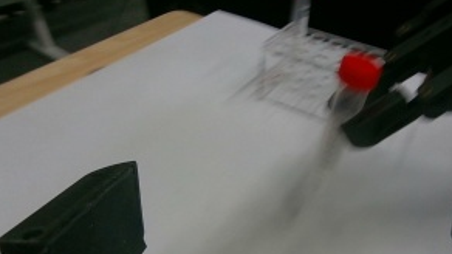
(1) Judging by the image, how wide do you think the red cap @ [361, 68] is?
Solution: I'd estimate 21 millimetres.
